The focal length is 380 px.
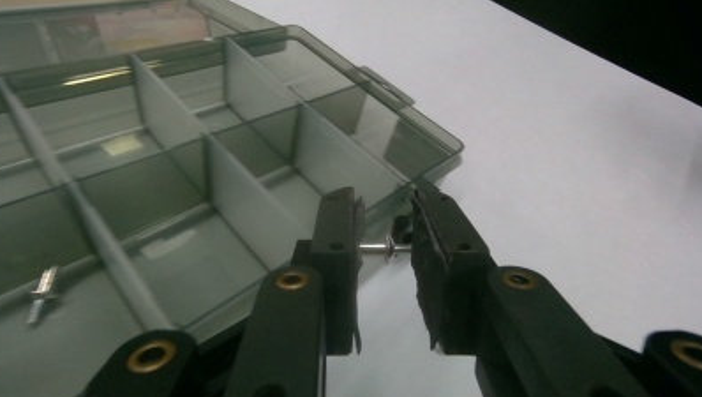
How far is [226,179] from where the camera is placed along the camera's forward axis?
15.0 cm

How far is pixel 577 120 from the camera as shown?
1.059 feet

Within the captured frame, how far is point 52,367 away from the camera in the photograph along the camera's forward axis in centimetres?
11.9

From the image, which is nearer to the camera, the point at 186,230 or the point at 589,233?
the point at 186,230

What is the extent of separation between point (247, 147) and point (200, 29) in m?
0.148

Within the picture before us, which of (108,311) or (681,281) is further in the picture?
(681,281)

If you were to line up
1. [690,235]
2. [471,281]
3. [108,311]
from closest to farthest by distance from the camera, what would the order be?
[471,281], [108,311], [690,235]

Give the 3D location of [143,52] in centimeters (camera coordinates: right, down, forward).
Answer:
(-9.6, -6.8, 17.4)

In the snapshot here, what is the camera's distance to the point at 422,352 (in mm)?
153

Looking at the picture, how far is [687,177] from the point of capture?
0.997 feet

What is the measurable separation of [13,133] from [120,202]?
66mm

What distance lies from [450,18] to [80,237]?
0.407 metres

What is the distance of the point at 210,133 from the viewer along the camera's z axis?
0.147 meters

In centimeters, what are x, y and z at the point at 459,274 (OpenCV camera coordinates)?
(2.1, 1.4, 7.3)

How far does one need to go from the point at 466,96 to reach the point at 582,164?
0.099 meters

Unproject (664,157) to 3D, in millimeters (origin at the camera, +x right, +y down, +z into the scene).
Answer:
(259, -34, 316)

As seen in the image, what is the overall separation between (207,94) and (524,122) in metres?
0.233

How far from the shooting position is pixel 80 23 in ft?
0.783

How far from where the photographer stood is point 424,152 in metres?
0.196

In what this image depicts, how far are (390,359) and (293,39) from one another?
0.186 m

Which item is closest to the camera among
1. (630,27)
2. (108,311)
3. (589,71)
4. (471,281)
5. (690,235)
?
(471,281)

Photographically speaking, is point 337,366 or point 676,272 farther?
point 676,272

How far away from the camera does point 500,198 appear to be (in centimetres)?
22.9
